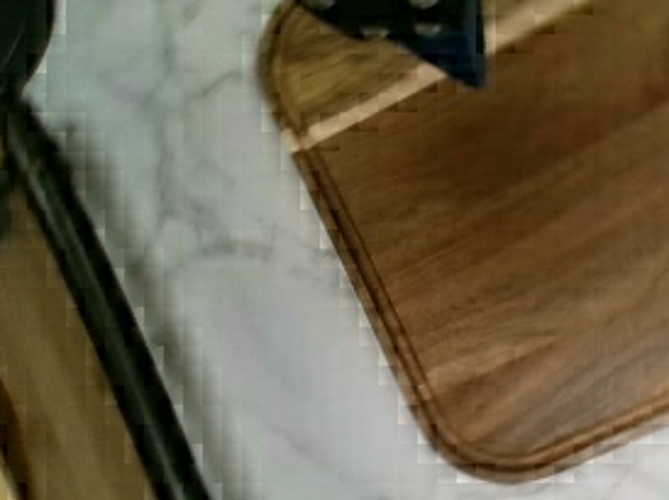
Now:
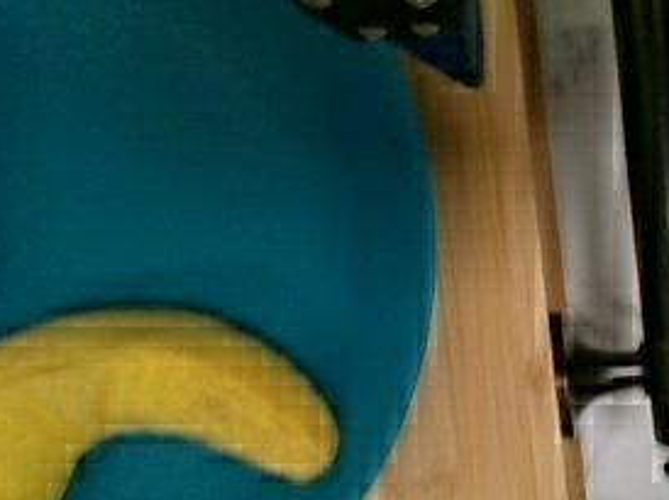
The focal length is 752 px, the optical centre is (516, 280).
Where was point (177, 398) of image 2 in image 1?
out of view
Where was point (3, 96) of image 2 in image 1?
out of view
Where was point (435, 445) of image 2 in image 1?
out of view
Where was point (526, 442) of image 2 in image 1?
out of view
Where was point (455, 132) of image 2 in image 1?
out of view
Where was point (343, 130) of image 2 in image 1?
out of view
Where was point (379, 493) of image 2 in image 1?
out of view
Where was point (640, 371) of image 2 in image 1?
out of view
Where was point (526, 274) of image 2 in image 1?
out of view
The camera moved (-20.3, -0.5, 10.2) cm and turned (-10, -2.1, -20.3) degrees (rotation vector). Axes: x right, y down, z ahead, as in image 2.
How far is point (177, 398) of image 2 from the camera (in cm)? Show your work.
Same point in image 1: out of view, so can't triangulate
Depth by eye ≈ 18.8 cm
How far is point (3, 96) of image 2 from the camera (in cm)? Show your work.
Same point in image 1: out of view, so can't triangulate
Depth by eye ≈ 21.8 cm
